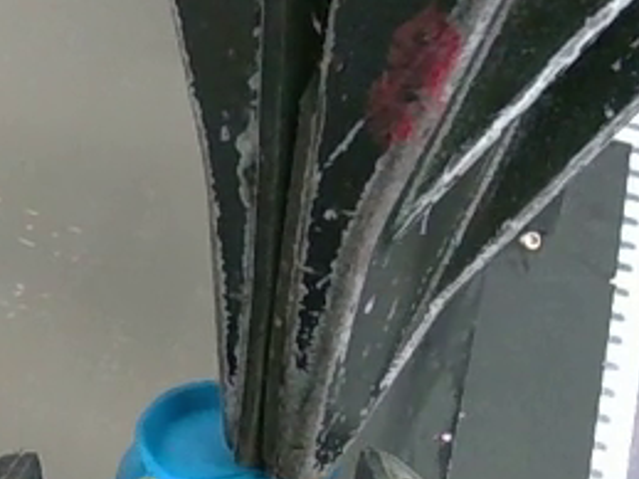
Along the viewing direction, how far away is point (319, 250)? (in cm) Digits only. 9.8
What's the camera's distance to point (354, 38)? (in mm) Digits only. 86
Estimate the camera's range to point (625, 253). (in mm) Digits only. 412
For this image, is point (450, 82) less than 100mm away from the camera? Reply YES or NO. YES
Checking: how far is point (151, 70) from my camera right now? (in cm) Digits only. 40.8
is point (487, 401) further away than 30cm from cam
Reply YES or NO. YES
